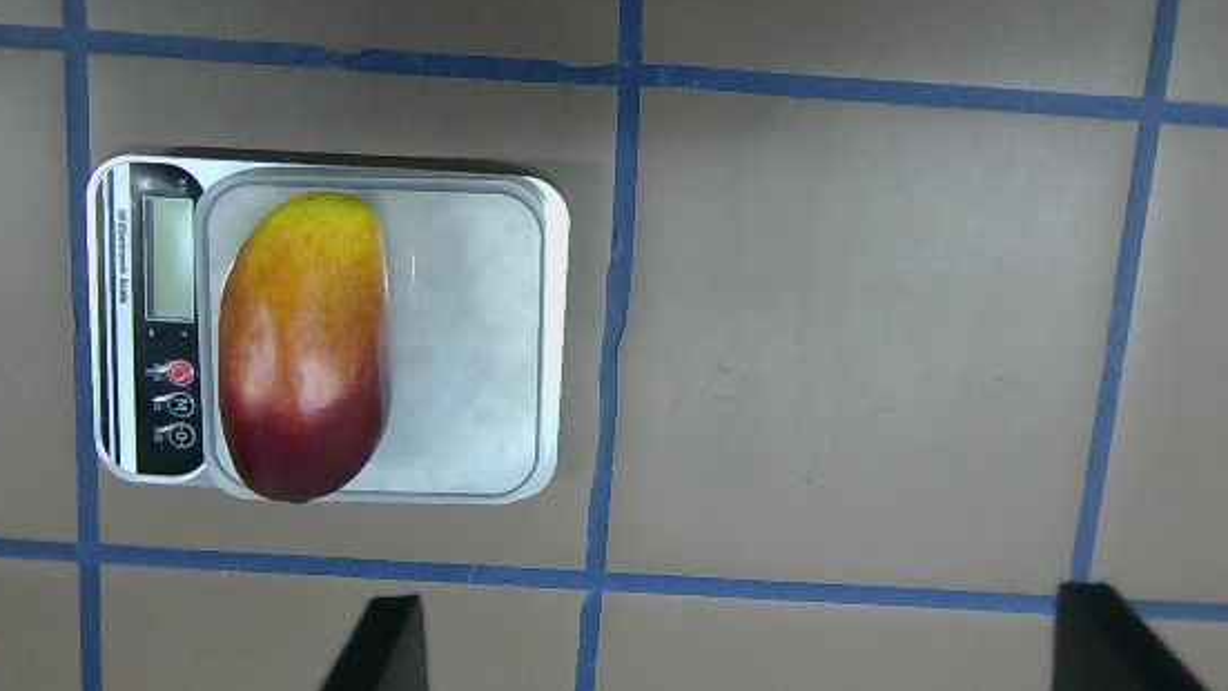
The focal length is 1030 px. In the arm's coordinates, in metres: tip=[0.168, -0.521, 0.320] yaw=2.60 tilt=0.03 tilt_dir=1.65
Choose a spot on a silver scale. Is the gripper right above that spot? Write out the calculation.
Silver scale: pixel (475, 239)
Spot straight below the gripper: (672, 273)
Gap right in the picture: about -0.083 m
Gap up in the picture: about 0.023 m
Picture right, in the arm's axes = (cos(yaw), sin(yaw)) = (cos(2.60), sin(2.60)) = (-0.857, 0.516)
Picture up, in the arm's axes = (-sin(yaw), cos(yaw)) = (-0.516, -0.857)
Move = gap right * picture right + gap up * picture up = -0.083 * (-0.857, 0.516) + 0.023 * (-0.516, -0.857) = (0.059, -0.063) m
Target = tip + move = (0.168, -0.521) + (0.059, -0.063) = (0.227, -0.584) m
Distance to move = sqrt(0.059^2 + (-0.063)^2) = 0.086 m
Lined up (within 0.02 m)? 0.086 >= 0.02, so no
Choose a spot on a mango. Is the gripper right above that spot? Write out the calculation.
Mango: pixel (301, 337)
Spot straight below the gripper: (672, 273)
Gap right in the picture: about -0.140 m
Gap up in the picture: about -0.005 m
Picture right, in the arm's axes = (cos(yaw), sin(yaw)) = (cos(2.60), sin(2.60)) = (-0.857, 0.516)
Picture up, in the arm's axes = (-sin(yaw), cos(yaw)) = (-0.516, -0.857)
Move = gap right * picture right + gap up * picture up = -0.140 * (-0.857, 0.516) + (-0.005) * (-0.516, -0.857) = (0.123, -0.068) m
Target = tip + move = (0.168, -0.521) + (0.123, -0.068) = (0.291, -0.589) m
Distance to move = sqrt(0.123^2 + (-0.068)^2) = 0.141 m
Lined up (within 0.02 m)? 0.141 >= 0.02, so no
